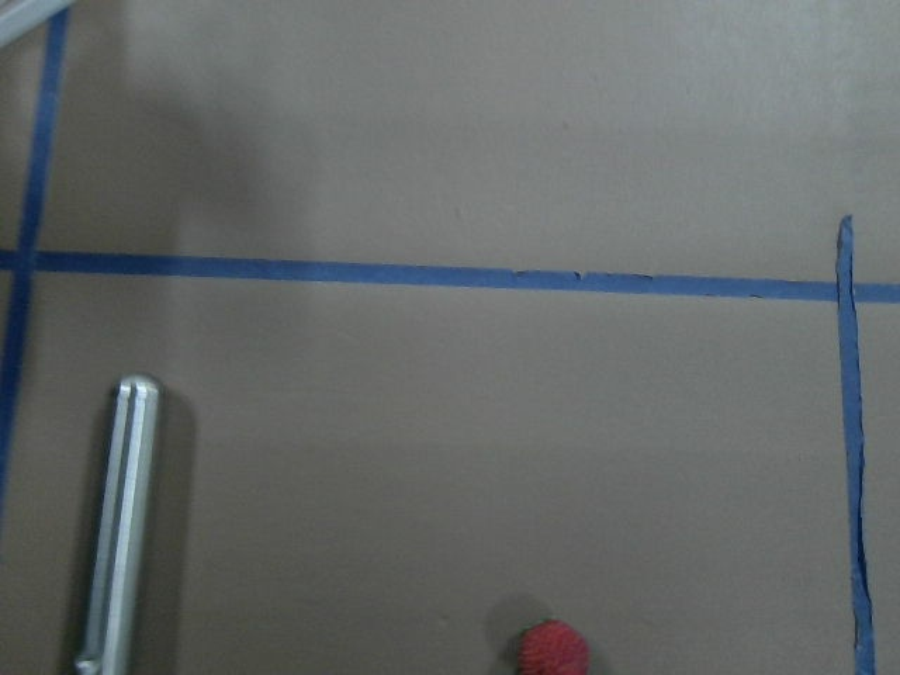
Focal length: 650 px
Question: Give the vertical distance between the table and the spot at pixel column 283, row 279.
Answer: 0 centimeters

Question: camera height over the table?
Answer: 31 centimeters

